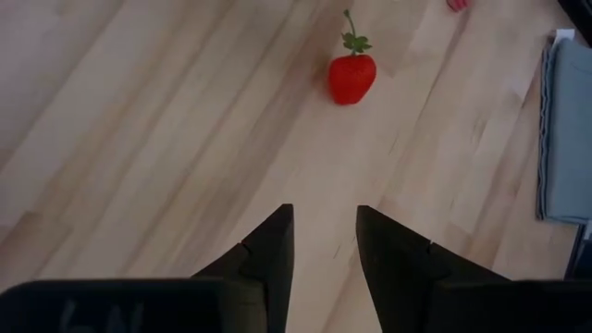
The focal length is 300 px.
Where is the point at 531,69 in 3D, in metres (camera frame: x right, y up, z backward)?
(0.307, 0.131, -0.390)

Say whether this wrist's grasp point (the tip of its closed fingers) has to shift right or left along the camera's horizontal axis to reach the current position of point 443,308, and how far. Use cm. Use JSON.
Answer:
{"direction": "right", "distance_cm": 1.7}

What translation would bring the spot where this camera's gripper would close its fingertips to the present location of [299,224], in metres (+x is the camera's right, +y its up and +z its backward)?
(-0.009, -0.027, -0.143)

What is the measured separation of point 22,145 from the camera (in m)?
0.179

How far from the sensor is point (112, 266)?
0.197m

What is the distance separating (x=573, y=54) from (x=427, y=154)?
0.942 ft

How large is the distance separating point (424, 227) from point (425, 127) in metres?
0.104

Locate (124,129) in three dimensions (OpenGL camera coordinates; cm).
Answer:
(-11.8, 2.7, -20.2)

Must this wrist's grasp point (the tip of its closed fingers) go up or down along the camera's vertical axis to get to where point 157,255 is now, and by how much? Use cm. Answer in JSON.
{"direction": "down", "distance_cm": 4.2}

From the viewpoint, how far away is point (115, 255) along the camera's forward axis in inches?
7.80

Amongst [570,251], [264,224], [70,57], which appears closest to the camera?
[264,224]

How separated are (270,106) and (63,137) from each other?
142mm

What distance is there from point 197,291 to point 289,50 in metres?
0.246

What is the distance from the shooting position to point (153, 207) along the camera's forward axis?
208 mm

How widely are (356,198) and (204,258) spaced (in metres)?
0.140

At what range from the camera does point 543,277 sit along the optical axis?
15.46 inches

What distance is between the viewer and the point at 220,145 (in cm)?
22.8

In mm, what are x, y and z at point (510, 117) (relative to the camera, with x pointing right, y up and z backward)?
(264, 65, -369)

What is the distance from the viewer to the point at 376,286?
88 millimetres

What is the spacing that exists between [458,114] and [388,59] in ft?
0.354

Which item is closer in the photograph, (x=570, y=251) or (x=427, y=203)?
(x=427, y=203)

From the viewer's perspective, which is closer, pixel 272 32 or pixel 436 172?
pixel 272 32

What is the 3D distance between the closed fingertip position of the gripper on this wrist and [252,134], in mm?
144

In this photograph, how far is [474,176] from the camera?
0.340 meters

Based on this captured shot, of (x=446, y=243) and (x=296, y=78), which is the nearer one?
(x=296, y=78)

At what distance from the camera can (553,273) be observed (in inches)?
15.86

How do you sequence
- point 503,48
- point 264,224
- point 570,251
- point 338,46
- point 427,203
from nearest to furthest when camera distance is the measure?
point 264,224 → point 338,46 → point 427,203 → point 503,48 → point 570,251
